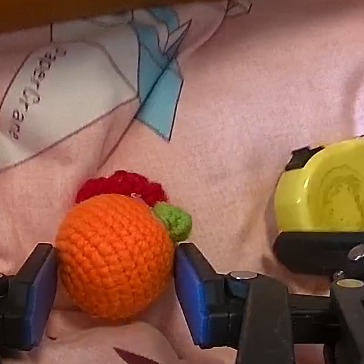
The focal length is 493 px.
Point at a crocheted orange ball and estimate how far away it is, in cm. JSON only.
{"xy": [112, 265], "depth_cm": 13.1}
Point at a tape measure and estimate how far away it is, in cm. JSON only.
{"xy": [329, 192], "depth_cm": 17.6}
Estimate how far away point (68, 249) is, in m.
0.14
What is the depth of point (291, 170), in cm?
18.3
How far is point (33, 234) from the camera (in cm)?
17.0
